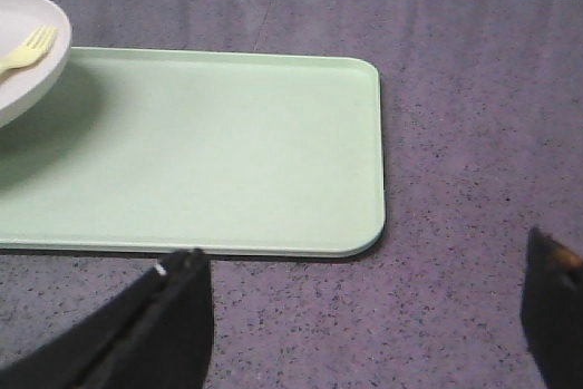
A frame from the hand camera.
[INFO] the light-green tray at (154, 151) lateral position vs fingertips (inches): left 7
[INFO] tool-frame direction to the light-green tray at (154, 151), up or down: down
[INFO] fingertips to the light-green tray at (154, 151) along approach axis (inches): 12
